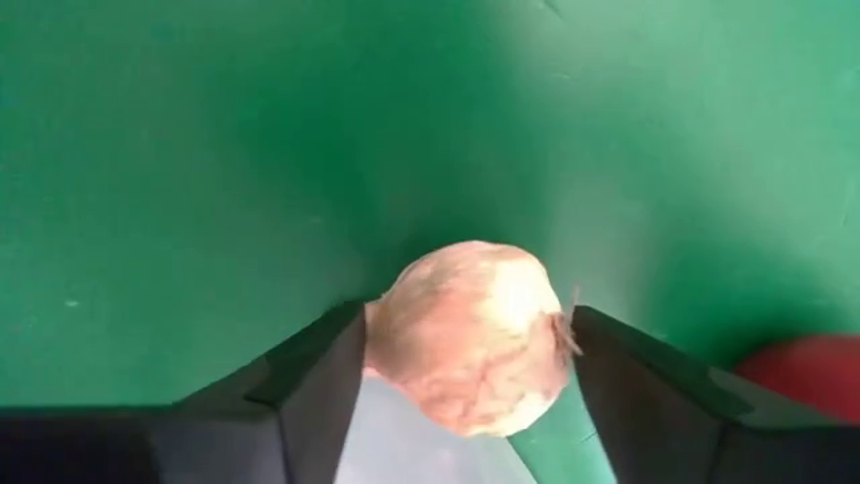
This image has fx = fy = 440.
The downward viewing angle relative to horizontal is 58 degrees.
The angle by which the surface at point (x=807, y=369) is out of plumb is 11 degrees.
